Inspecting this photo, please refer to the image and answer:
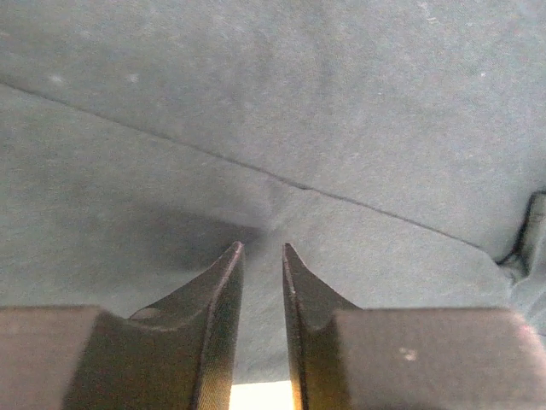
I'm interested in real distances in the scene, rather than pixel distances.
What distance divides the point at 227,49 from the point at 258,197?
0.062 m

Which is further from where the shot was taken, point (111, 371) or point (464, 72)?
point (464, 72)

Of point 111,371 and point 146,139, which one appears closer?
point 111,371

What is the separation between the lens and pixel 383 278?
0.677ft

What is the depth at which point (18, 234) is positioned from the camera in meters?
0.123

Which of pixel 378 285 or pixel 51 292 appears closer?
pixel 51 292

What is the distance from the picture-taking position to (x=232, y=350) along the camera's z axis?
118 mm

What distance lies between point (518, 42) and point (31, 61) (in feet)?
0.723

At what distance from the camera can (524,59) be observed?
0.590 ft

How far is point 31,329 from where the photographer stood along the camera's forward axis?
0.108ft

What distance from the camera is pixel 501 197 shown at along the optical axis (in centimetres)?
21.9

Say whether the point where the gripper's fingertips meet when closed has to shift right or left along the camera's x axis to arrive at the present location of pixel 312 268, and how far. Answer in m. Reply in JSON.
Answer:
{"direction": "right", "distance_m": 0.027}

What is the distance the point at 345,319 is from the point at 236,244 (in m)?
0.114

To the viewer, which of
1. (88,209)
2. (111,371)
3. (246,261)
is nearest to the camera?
(111,371)

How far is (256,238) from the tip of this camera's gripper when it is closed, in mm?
13

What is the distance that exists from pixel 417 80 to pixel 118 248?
15.7cm

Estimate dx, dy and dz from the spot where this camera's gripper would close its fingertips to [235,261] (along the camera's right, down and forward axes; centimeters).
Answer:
(-0.9, 0.1, -2.5)

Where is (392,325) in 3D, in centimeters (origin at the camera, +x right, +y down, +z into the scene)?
(1.2, 1.2, 3.3)

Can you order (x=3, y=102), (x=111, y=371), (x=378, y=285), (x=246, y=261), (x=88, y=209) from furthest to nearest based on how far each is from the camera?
(x=378, y=285) > (x=246, y=261) > (x=88, y=209) > (x=3, y=102) > (x=111, y=371)

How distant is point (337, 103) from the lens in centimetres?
14.9

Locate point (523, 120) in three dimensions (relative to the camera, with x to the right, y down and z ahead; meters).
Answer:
(0.149, -0.053, 0.198)

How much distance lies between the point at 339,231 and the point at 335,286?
3.6 centimetres

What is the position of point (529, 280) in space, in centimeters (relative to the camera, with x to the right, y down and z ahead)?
(21.1, 5.9, 27.4)

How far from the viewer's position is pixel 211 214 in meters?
0.148

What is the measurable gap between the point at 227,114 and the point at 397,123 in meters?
0.086

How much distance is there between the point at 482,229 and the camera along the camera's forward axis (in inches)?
8.83

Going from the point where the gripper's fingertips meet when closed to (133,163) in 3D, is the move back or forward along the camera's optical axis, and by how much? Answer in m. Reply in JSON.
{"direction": "back", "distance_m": 0.022}
